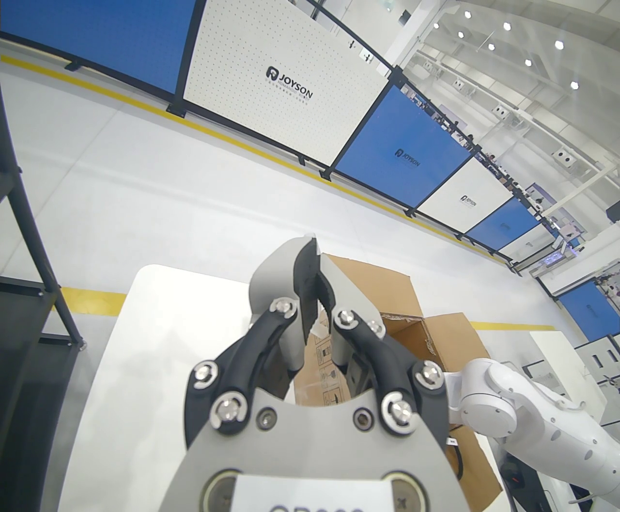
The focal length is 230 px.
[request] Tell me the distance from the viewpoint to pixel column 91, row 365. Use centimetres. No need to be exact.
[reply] Around 75 cm.
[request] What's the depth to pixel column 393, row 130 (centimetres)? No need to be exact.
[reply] Looks like 224 cm.
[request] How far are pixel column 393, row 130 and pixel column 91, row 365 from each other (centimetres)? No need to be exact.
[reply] I'd say 269 cm.
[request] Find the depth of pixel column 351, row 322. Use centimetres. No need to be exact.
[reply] 9 cm or so.
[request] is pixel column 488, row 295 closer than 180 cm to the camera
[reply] No.
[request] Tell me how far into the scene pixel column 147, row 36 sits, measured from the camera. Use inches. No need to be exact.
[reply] It's roughly 57 in from the lens.
